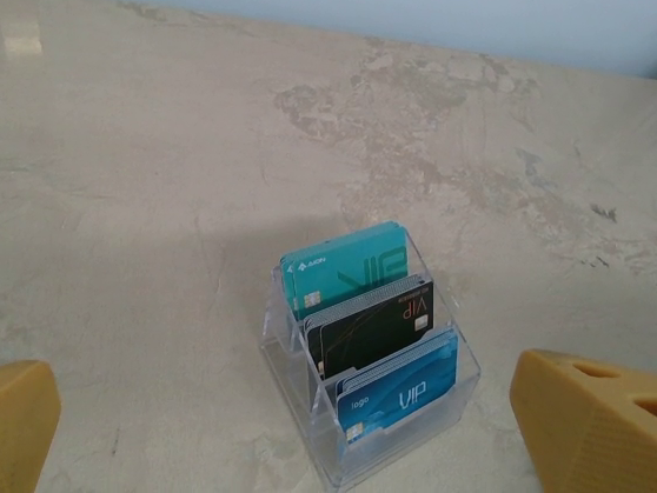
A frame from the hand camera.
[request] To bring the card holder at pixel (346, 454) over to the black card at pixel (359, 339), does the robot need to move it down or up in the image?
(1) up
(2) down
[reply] 1
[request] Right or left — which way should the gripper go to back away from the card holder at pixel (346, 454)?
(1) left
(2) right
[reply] 1
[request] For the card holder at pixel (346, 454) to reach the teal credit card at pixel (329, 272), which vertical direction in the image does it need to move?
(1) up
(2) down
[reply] 1
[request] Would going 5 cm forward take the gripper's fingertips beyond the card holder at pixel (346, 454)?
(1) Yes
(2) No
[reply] 2
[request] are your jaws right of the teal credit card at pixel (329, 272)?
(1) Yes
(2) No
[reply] 2
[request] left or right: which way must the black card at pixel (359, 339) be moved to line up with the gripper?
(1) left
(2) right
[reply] 1
